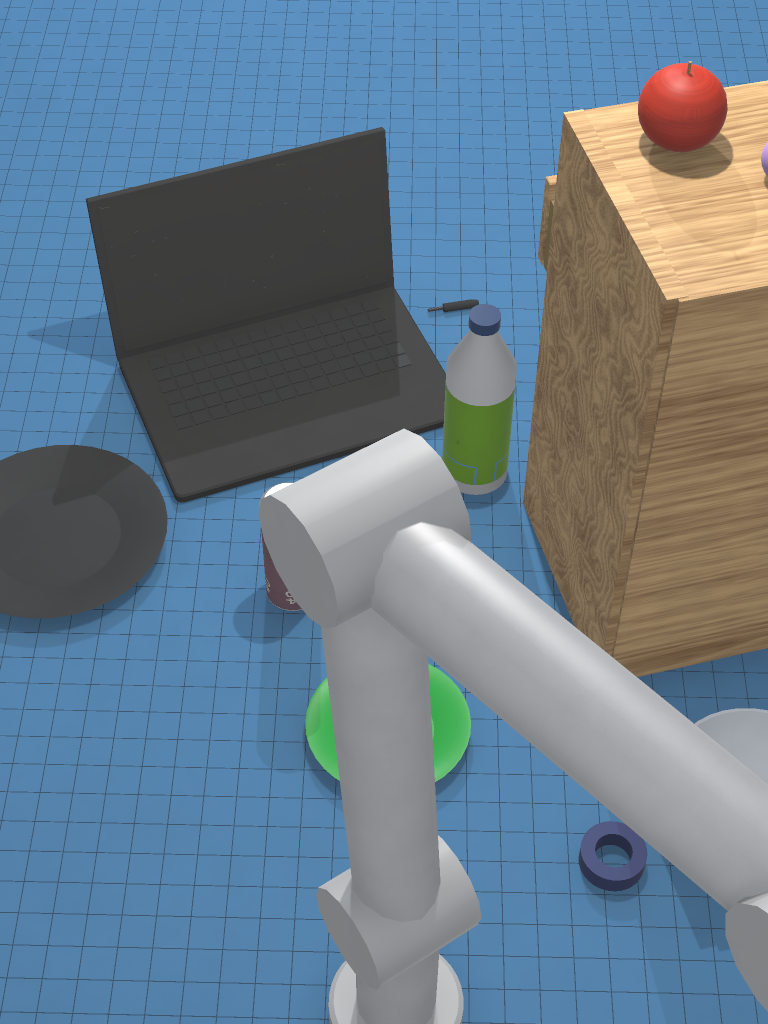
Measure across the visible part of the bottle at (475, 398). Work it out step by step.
Physical span: about 6.6 cm
Edge pixels: (445, 397), (513, 401)
Span in pixels = sqrt((513 - 445)^2 + (401 - 397)^2) = 68 px
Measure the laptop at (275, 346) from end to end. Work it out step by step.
Physical span: about 32.1 cm
Edge pixels: (230, 163), (306, 466)
Span in pixels = sqrt((306 - 230)^2 + (466 - 163)^2) = 312 px
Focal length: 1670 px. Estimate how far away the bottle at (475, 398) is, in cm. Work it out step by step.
Distance = focal length * physical span / span in pixels = 1670 * 6.6 / 68 = 162.1 cm
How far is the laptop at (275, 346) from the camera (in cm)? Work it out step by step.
Distance = focal length * physical span / span in pixels = 1670 * 32.1 / 312 = 171.8 cm
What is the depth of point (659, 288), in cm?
120.3
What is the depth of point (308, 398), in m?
1.78
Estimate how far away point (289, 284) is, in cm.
183.6
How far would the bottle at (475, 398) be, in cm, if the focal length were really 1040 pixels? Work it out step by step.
Distance = focal length * physical span / span in pixels = 1040 * 6.6 / 68 = 100.9 cm
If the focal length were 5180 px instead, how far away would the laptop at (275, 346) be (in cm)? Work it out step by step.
Distance = focal length * physical span / span in pixels = 5180 * 32.1 / 312 = 532.9 cm
